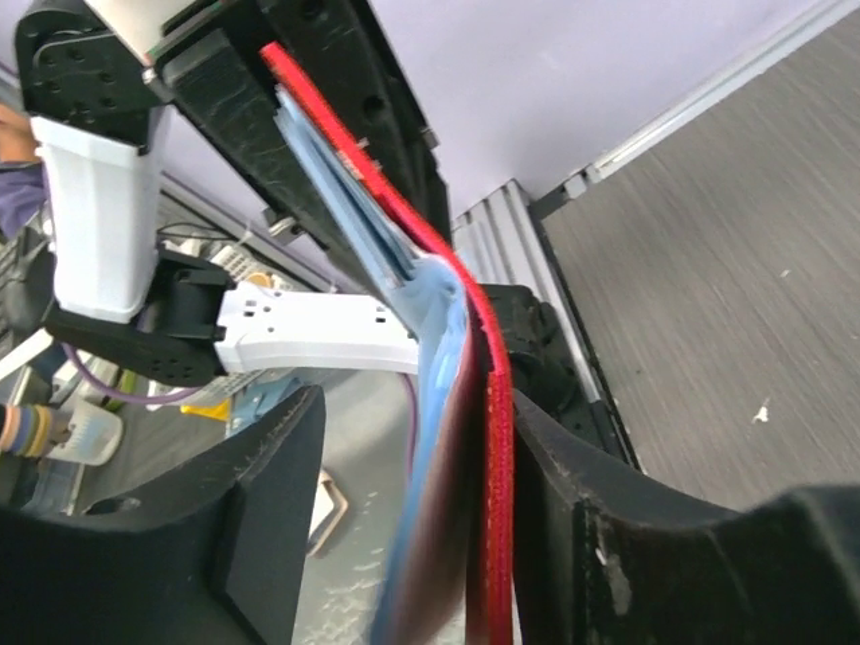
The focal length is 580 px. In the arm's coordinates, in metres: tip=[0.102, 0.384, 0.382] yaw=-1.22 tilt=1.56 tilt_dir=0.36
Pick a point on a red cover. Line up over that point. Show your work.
Red cover: at (496, 538)
Spot straight below the gripper: (771, 632)
Offset right in the picture: about 0.029 m (as if seen from straight overhead; perspective puts the point's pixel left of the landing spot)
Offset up in the picture: about -0.045 m (as if seen from straight overhead; perspective puts the point's pixel above the landing spot)
Picture right, in the arm's axes = (cos(yaw), sin(yaw)) = (cos(-1.22), sin(-1.22)) = (0.344, -0.939)
Picture up, in the arm's axes = (-sin(yaw), cos(yaw)) = (0.939, 0.344)
Move = offset right * picture right + offset up * picture up = 0.029 * (0.344, -0.939) + (-0.045) * (0.939, 0.344) = (-0.032, -0.043) m
New position = tip + move = (0.102, 0.384) + (-0.032, -0.043) = (0.070, 0.341) m
Distance to move = sqrt((-0.032)^2 + (-0.043)^2) = 0.054 m
Lined up before moving (within 0.02 m)? 0.054 >= 0.02, so no
